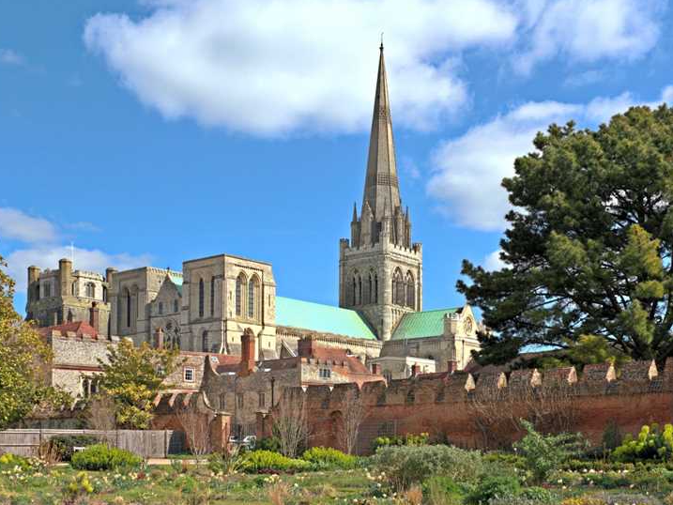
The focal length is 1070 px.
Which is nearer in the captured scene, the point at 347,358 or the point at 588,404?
the point at 588,404

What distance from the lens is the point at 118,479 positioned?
26793 millimetres

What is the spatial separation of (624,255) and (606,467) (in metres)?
10.6

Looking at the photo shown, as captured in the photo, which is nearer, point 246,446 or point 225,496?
point 225,496

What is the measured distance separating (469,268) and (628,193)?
689cm

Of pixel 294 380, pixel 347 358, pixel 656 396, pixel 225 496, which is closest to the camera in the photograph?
pixel 225 496

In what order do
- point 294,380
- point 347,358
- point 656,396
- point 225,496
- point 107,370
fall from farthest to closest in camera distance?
point 347,358 > point 294,380 > point 107,370 > point 656,396 > point 225,496

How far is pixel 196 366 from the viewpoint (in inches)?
2981

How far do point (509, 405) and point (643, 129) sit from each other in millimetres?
13143

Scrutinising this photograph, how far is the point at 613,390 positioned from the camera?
1276 inches

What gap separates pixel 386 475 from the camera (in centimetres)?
2296

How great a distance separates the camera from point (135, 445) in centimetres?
4418

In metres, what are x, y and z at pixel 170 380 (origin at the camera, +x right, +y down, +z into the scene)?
(-10.93, 8.43, 70.17)

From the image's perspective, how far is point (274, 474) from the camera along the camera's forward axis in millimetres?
29264

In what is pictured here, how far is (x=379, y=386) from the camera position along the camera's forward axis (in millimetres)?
40749

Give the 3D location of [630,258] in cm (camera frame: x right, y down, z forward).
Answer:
(992, 21, 3593)

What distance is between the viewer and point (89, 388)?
215 ft

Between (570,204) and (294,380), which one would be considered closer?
(570,204)

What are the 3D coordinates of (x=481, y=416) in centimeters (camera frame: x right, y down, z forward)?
(489, 555, 3599)

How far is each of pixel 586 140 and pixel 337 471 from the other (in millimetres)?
16849

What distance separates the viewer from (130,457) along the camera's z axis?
35399 millimetres

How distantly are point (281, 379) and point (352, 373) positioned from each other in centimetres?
1113

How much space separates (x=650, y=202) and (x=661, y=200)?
45 centimetres
